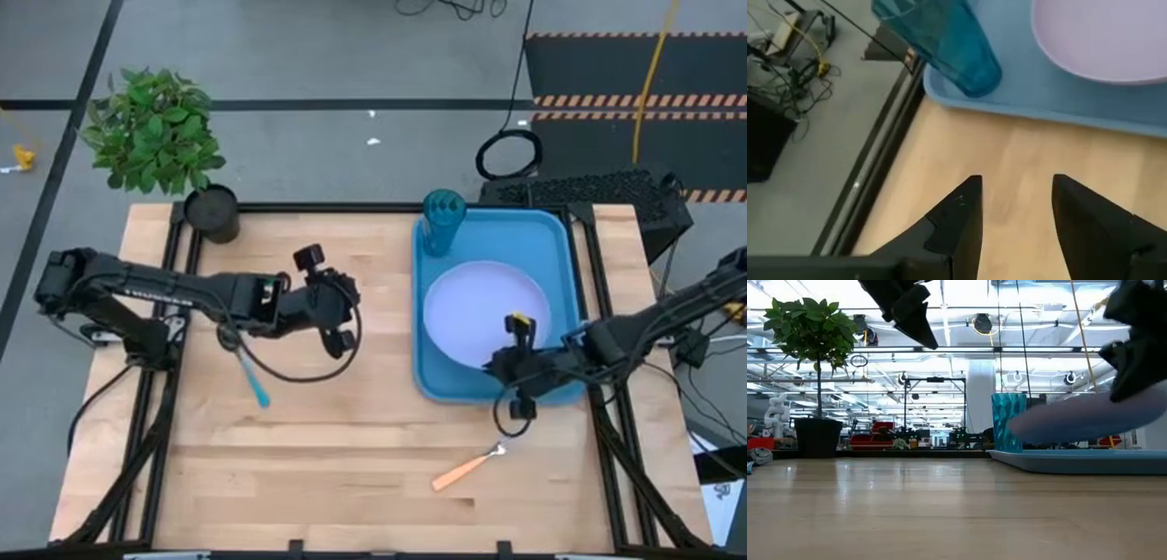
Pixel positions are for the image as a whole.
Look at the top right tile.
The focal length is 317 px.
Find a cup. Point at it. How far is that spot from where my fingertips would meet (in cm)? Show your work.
Where the fingertips would meet: at (1019, 194), depth ≈ 11.0 cm
Cup: at (939, 22), depth ≈ 30.4 cm
Ahead = object depth - fingertip depth = 30.4 - 11.0 = 19.4 cm
Right of the fingertips ≈ -5.8 cm
Down from the fingertips ≈ -13.0 cm
Distance = √(ahead² + right² + down²) = √(19.4² + (-5.8)² + (-13.0)²) = 24.1 cm
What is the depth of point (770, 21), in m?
2.79
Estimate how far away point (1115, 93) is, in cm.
32.5
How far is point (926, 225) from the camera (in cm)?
6.9
